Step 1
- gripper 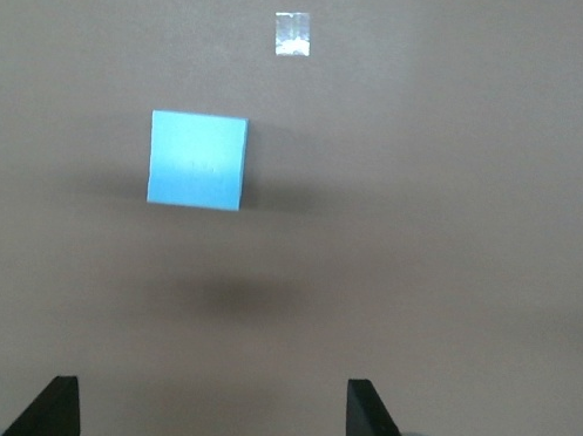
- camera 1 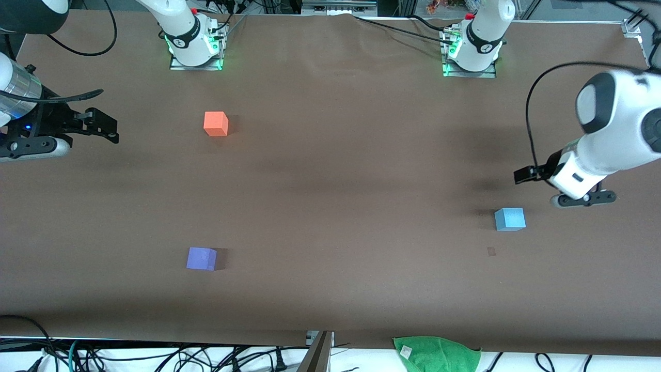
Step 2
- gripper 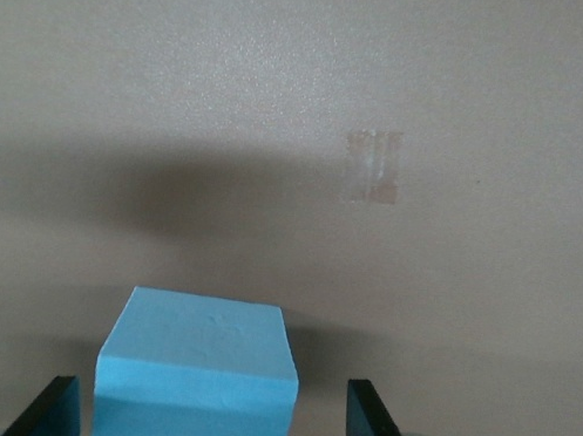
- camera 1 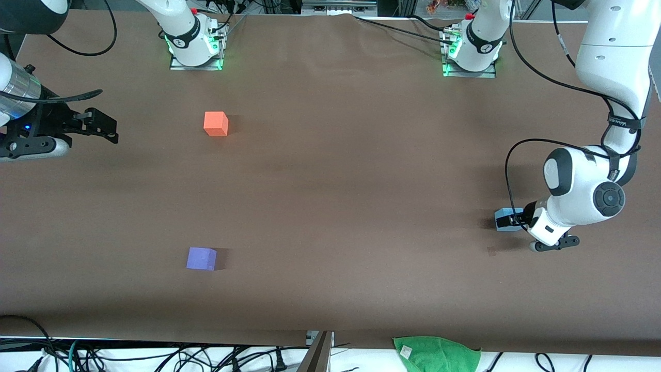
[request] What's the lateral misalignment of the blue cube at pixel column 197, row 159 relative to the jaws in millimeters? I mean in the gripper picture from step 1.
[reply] Something like 20 millimetres to the left.
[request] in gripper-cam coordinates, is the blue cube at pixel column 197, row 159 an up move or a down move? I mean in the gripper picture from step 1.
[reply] It's up.
